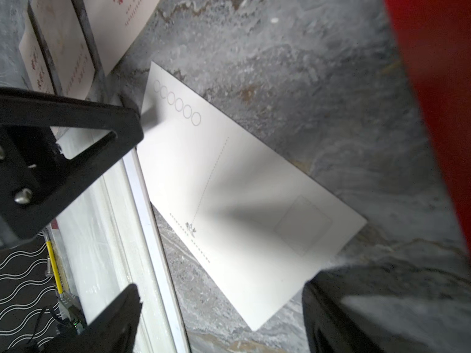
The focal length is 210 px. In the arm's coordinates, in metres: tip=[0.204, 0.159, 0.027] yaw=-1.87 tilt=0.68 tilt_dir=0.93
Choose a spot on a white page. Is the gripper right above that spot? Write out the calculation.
White page: pixel (259, 223)
Where the gripper would land: (251, 268)
Offset right in the image ≈ 0.004 m
Offset up in the image ≈ 0.027 m
Image right, in the arm's axes = (cos(yaw), sin(yaw)) = (cos(-1.87), sin(-1.87)) = (-0.295, -0.956)
Image up, in the arm's axes = (-sin(yaw), cos(yaw)) = (0.956, -0.295)
Move = offset right × image right + offset up × image up = 0.004 × (-0.295, -0.956) + 0.027 × (0.956, -0.295) = (0.025, -0.012) m
Goal = tip + move = (0.204, 0.159) + (0.025, -0.012) = (0.229, 0.147) m
Distance to move = √(0.025² + (-0.012)²) = 0.028 m
Lined up (within 0.02 m)? 0.028 ≥ 0.02, so no
